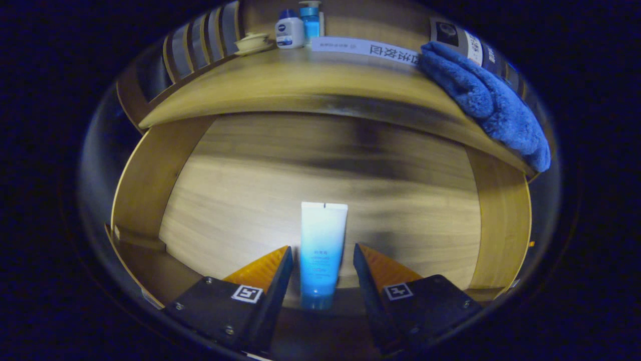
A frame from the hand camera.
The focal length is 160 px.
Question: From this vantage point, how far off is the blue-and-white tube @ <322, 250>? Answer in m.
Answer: Maybe 0.138 meters.

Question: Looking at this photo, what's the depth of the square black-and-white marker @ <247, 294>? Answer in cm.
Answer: The camera is 6.0 centimeters from the square black-and-white marker @ <247, 294>.

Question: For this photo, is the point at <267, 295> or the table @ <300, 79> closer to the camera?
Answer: The point at <267, 295>, it seems.

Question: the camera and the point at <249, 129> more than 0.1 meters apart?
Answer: Yes.

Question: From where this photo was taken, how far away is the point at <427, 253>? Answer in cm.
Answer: Roughly 15.4 centimeters from the viewpoint.

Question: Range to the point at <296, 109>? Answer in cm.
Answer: 9.0 centimeters from the camera.

